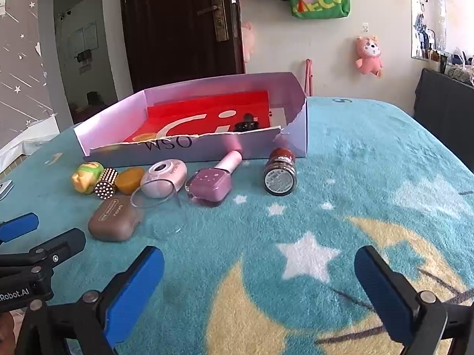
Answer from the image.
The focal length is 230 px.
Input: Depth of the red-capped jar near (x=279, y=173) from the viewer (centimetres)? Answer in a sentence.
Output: The red-capped jar near (x=279, y=173) is at a depth of 19.3 centimetres.
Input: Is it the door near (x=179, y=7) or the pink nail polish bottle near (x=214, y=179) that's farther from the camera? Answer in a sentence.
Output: Of the two, the door near (x=179, y=7) and the pink nail polish bottle near (x=214, y=179), the farther is the door.
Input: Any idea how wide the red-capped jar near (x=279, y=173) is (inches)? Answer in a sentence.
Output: The physical width of the red-capped jar near (x=279, y=173) comes out to 1.1 inches.
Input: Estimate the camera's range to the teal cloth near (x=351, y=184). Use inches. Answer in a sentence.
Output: From where the picture was taken, the teal cloth near (x=351, y=184) is about 8.2 inches away.
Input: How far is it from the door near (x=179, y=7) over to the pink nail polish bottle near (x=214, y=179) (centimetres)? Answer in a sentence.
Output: The pink nail polish bottle near (x=214, y=179) lies at a distance from the door near (x=179, y=7) of about 115.6 centimetres.
